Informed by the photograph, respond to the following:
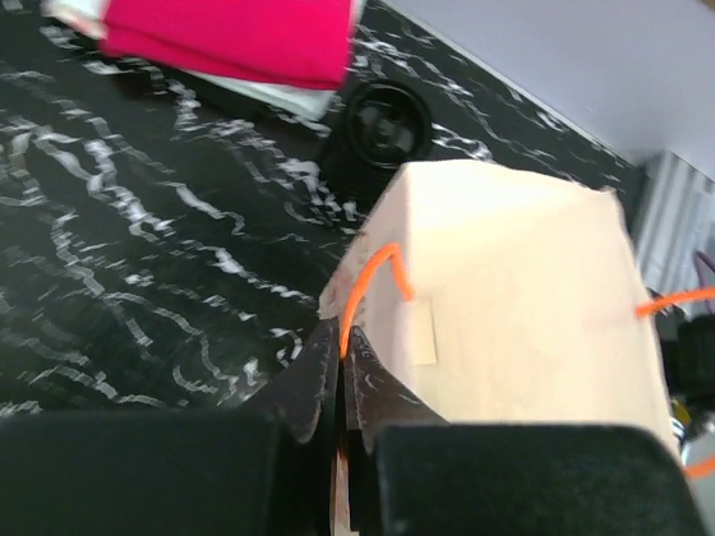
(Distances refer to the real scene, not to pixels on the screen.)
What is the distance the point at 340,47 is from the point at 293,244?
205 mm

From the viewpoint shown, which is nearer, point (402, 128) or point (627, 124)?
point (402, 128)

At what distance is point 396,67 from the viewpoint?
588 mm

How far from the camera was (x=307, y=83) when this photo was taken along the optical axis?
0.489 meters

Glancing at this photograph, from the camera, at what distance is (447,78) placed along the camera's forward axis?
60.4 cm

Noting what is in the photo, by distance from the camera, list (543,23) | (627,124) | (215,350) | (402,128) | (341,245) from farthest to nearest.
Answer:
(627,124) → (543,23) → (341,245) → (402,128) → (215,350)

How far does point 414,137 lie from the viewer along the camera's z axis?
1.544ft

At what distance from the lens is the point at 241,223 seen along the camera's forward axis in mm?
482

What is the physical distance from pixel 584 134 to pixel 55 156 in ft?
2.035

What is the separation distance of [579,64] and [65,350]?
64.9cm

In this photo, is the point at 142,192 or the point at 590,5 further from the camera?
the point at 590,5

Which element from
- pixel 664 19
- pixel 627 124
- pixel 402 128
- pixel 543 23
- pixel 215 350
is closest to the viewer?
pixel 215 350

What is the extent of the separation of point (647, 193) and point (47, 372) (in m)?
0.710

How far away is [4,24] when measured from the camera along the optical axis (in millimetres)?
470

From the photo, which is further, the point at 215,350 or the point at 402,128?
the point at 402,128

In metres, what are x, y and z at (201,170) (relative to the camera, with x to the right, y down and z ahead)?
(-0.153, -0.096, 0.485)

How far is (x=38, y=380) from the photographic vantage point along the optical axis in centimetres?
39.7

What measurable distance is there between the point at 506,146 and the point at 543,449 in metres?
0.612

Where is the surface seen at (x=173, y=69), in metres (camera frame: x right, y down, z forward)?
(-0.189, -0.204, 0.506)

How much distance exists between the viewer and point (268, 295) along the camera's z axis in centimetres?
47.0

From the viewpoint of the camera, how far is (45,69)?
0.469 metres

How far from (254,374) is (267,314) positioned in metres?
0.056

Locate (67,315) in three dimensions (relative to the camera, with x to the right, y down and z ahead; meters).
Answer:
(-0.247, 0.041, 0.416)
